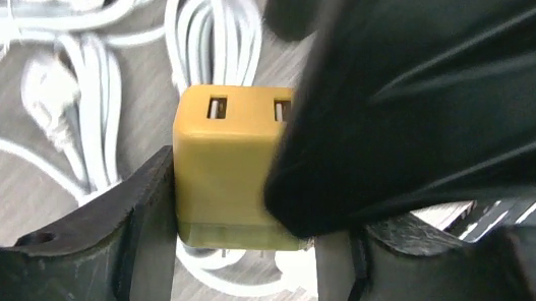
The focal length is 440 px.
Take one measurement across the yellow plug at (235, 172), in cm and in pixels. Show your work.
Actual span ≈ 4.7 cm
Opposite edges: (232, 87), (239, 248)
Span in pixels = √((239 - 232)² + (248 - 87)²) = 161 px
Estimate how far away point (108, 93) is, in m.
0.257
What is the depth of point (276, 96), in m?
0.122
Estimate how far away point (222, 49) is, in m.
0.257
